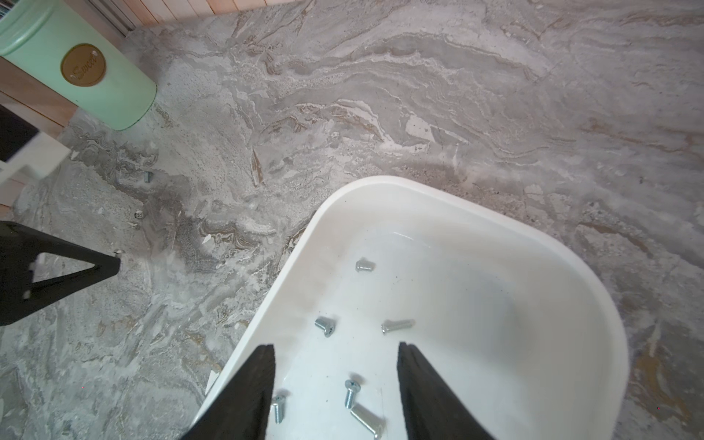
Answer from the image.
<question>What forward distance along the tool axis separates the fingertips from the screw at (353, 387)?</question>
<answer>49 mm</answer>
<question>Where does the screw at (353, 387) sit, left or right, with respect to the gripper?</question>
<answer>Right</answer>
